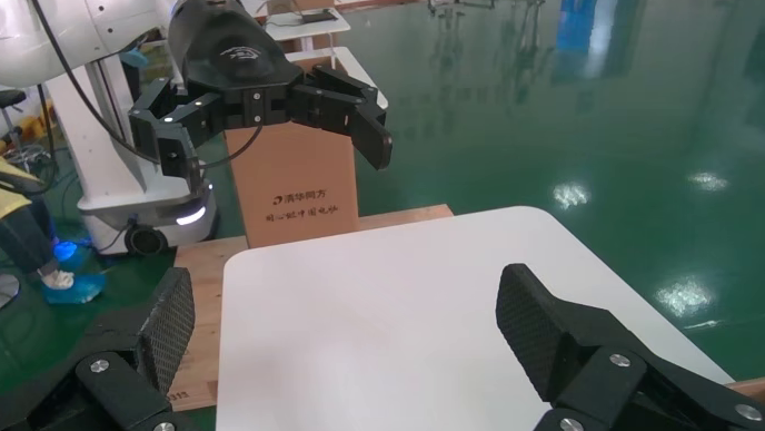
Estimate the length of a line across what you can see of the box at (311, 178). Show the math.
Actual span ≈ 36.8 cm
Edges: (237, 191), (354, 171)
Span in the image = sqrt((354 - 237)^2 + (191 - 171)^2) = 119 px
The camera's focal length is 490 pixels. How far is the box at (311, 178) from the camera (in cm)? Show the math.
Distance from the camera = focal length * actual span / span in the image = 490 * 36.8 / 119 = 151.5 cm
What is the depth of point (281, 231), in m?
1.61
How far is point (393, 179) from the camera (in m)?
2.33
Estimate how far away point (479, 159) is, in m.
2.42
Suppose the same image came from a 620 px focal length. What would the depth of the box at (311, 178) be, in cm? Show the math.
Distance from the camera = focal length * actual span / span in the image = 620 * 36.8 / 119 = 191.7 cm
